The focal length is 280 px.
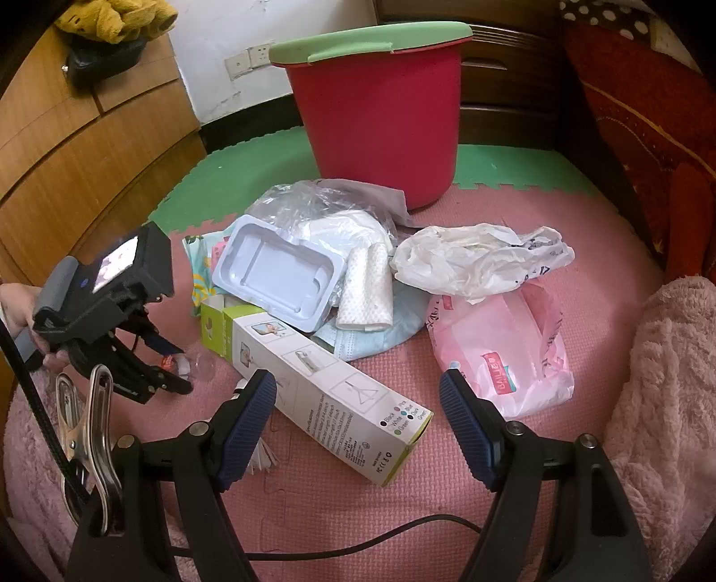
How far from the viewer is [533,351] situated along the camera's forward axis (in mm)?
170

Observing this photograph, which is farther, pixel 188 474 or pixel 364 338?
pixel 364 338

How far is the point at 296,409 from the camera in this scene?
184mm

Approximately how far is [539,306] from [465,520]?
19.7 cm

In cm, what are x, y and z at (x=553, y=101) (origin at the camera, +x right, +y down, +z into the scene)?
(43.4, -44.1, 37.1)

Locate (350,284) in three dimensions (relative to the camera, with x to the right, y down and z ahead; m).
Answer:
(-0.007, -0.014, 0.239)

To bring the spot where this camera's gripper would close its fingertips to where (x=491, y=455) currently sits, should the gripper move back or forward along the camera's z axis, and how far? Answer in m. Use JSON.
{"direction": "back", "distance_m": 0.066}

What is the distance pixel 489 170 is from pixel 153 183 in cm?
86.8

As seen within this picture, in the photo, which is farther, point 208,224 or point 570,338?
point 208,224

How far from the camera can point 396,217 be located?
0.289 metres

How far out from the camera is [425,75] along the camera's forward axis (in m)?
0.197

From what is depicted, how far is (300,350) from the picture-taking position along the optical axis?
0.197 m

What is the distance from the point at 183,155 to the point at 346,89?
82.1 centimetres

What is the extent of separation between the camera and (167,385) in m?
0.201

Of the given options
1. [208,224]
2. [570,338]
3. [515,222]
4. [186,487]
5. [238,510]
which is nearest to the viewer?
[186,487]

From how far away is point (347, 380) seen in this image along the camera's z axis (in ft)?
0.586

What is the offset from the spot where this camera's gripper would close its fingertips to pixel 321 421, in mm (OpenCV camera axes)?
(-25, 45, 41)

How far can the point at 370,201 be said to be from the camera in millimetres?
280

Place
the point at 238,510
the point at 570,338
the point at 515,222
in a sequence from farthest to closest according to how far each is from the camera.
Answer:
the point at 515,222
the point at 570,338
the point at 238,510

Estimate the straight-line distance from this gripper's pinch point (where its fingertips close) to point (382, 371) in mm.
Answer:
108

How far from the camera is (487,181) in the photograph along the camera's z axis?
0.399 metres

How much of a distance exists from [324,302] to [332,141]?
189 millimetres

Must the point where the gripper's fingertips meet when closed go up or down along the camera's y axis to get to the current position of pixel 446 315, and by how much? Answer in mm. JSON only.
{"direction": "up", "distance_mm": 24}

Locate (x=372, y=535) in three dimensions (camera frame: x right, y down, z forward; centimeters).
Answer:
(1.1, 17.4, 14.8)

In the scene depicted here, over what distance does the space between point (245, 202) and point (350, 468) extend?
480 millimetres

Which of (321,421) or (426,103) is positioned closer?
(321,421)

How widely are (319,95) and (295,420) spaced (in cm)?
30.3
